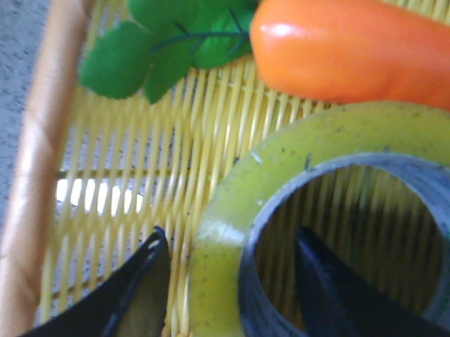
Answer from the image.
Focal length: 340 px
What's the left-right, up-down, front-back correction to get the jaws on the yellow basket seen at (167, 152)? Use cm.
left 2.6, then up 2.3, then forward 4.1

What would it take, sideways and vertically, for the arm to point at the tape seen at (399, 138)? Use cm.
right 4.9, then up 4.2

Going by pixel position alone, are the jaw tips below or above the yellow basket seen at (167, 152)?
below

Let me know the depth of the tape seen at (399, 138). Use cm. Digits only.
10.0

